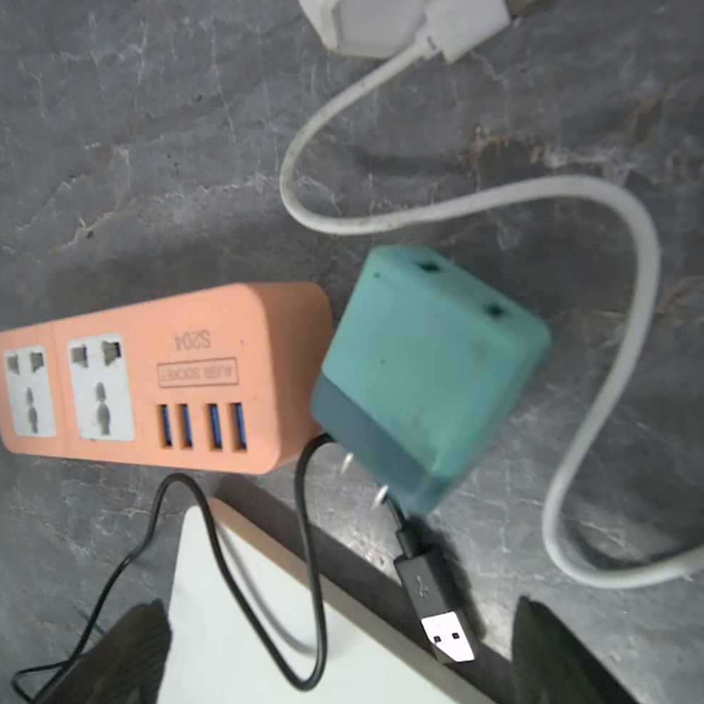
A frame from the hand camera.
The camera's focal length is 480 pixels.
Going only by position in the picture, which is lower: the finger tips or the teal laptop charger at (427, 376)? the finger tips
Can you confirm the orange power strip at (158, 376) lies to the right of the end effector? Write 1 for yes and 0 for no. 0
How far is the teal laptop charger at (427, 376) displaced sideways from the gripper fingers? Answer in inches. 0.7 inches right
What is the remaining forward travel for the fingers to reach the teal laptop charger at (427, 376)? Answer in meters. 0.025 meters
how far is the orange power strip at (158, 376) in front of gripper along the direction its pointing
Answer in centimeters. 6.6 centimeters
